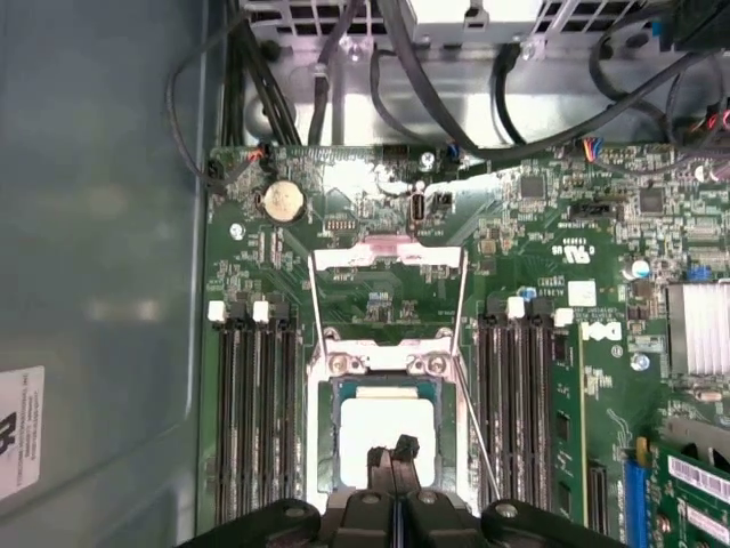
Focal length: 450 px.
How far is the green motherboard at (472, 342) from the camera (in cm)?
21.2
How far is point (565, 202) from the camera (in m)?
0.223
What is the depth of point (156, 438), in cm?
18.2
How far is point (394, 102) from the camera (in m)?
0.245
